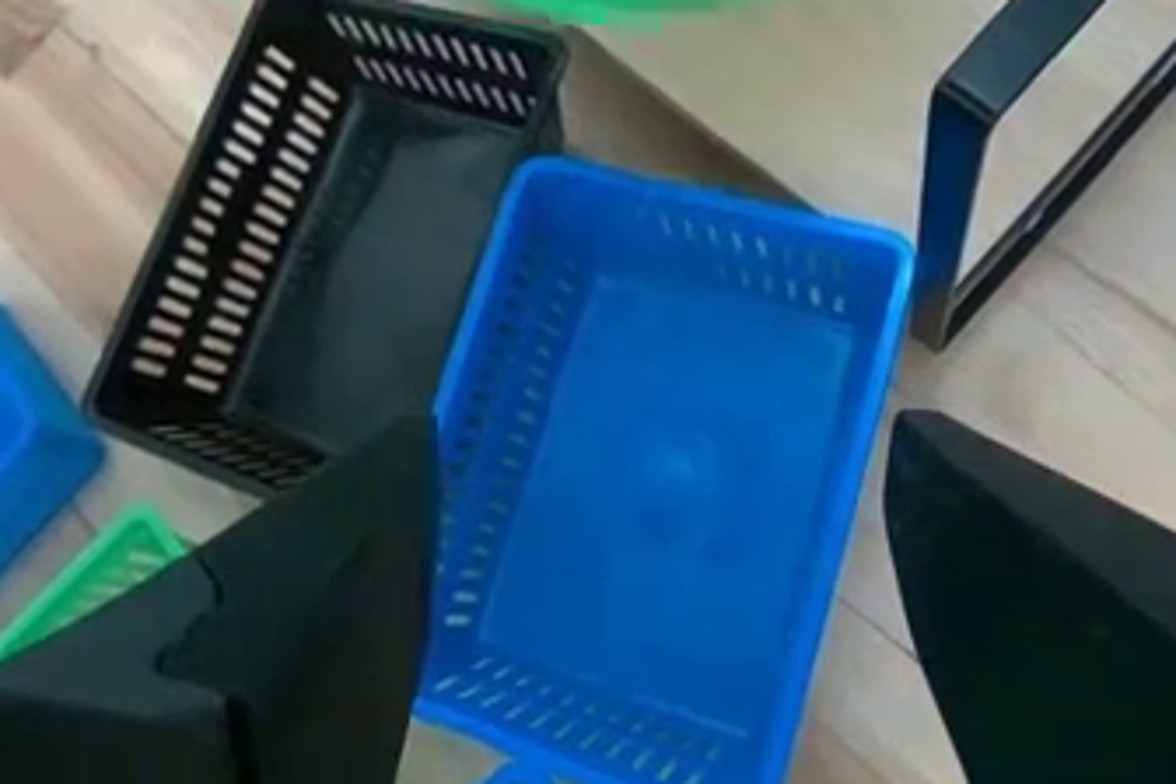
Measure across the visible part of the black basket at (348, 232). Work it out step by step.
Physical size ≈ 16.2 cm
Edges: (228, 483), (436, 8)
Size in the image = √((436 − 228)² + (483 − 8)²) = 519 px
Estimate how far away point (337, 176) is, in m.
0.414
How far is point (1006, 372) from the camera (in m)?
0.330
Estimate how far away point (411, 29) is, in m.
0.376
